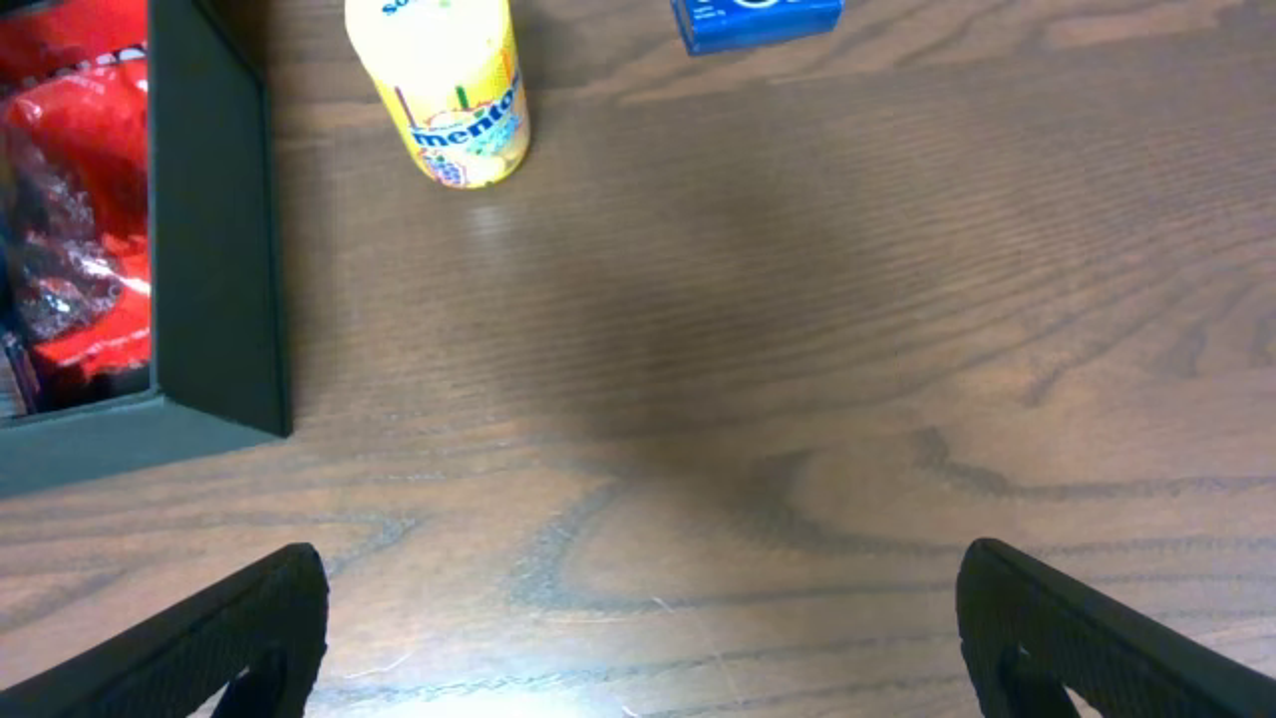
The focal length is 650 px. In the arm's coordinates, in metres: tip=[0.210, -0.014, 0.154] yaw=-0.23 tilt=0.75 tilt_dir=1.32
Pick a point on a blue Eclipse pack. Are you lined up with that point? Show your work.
Blue Eclipse pack: at (710, 32)
Going straight down, the gripper lands at: (623, 580)
Error right in the picture: about 0.038 m
Error up in the picture: about 0.247 m
Picture right, in the arm's axes = (cos(yaw), sin(yaw)) = (cos(-0.23), sin(-0.23)) = (0.974, -0.228)
Picture up, in the arm's axes = (-sin(yaw), cos(yaw)) = (0.228, 0.974)
Move = error right * picture right + error up * picture up = 0.038 * (0.974, -0.228) + 0.247 * (0.228, 0.974) = (0.093, 0.232) m
Target = tip + move = (0.210, -0.014) + (0.093, 0.232) = (0.303, 0.218) m
Distance to move = sqrt(0.093^2 + 0.232^2) = 0.250 m
Lined up (within 0.02 m)? 0.250 >= 0.02, so no
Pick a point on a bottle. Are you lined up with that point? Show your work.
Bottle: at (435, 50)
Going straight down, the gripper lands at: (623, 580)
Error right in the picture: about -0.067 m
Error up in the picture: about 0.169 m
Picture right, in the arm's axes = (cos(yaw), sin(yaw)) = (cos(-0.23), sin(-0.23)) = (0.974, -0.228)
Picture up, in the arm's axes = (-sin(yaw), cos(yaw)) = (0.228, 0.974)
Move = error right * picture right + error up * picture up = -0.067 * (0.974, -0.228) + 0.169 * (0.228, 0.974) = (-0.027, 0.180) m
Target = tip + move = (0.210, -0.014) + (-0.027, 0.180) = (0.183, 0.166) m
Distance to move = sqrt((-0.027)^2 + 0.180^2) = 0.182 m
Lined up (within 0.02 m)? 0.182 >= 0.02, so no
